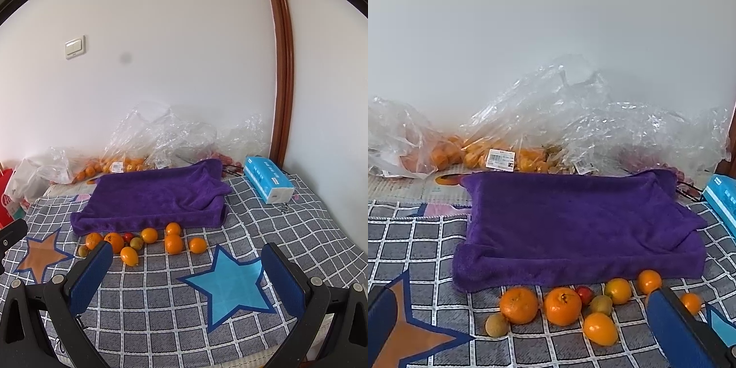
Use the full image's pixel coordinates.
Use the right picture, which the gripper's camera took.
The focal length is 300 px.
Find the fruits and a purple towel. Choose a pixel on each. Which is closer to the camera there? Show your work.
Fruits: at (577, 308), depth ≈ 30.4 cm
Purple towel: at (577, 226), depth ≈ 45.8 cm
Compare the depths: 30.4 < 45.8
Closer to the camera: fruits
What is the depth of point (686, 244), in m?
0.412
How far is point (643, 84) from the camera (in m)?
0.609
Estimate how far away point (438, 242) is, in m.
0.402
